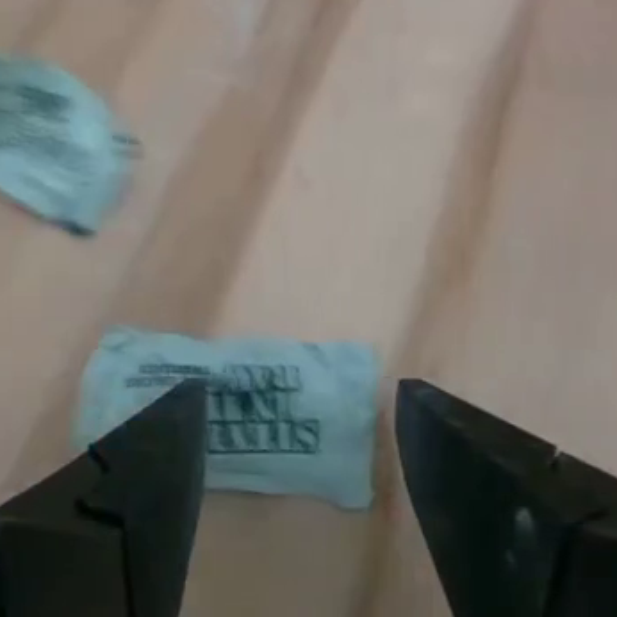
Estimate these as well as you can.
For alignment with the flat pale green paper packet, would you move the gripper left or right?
Hmm, left.
